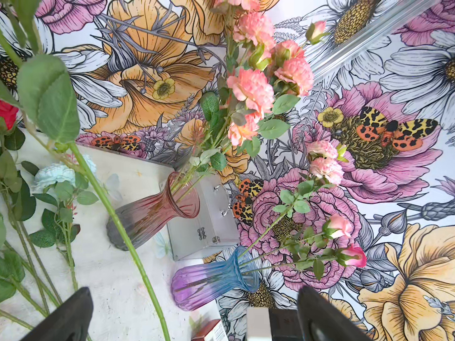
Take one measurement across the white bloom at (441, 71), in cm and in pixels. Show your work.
Real size ≈ 22.3 cm
Edge pixels: (441, 30), (441, 125)
Size in the image = 125 − 30 = 95 px
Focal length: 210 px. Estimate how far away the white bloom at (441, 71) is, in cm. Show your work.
Depth = focal length × real size / size in the image = 210 × 22.3 / 95 = 49.3 cm
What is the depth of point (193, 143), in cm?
80.2
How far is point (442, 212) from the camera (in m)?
0.495
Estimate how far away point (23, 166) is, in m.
0.415
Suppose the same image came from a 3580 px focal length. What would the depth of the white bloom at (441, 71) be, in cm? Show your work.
Depth = focal length × real size / size in the image = 3580 × 22.3 / 95 = 840.4 cm
